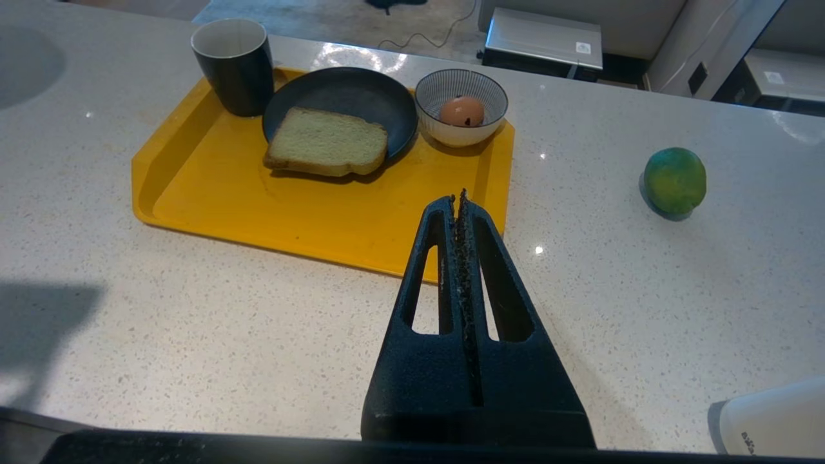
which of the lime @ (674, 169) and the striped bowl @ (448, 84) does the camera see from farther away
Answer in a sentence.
Of the lime @ (674, 169) and the striped bowl @ (448, 84), the one farther from the camera is the striped bowl.
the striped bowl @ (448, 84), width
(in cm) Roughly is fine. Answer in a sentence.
For the striped bowl @ (448, 84), the width is 11 centimetres.
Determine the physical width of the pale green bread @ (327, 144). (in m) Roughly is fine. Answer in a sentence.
The pale green bread @ (327, 144) is approximately 0.14 metres in width.
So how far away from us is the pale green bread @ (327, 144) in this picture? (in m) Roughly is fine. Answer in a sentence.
The z-distance from the camera to the pale green bread @ (327, 144) is 0.49 metres.
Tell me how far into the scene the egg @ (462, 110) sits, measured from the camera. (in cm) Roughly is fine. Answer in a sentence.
The z-distance from the camera to the egg @ (462, 110) is 52 centimetres.
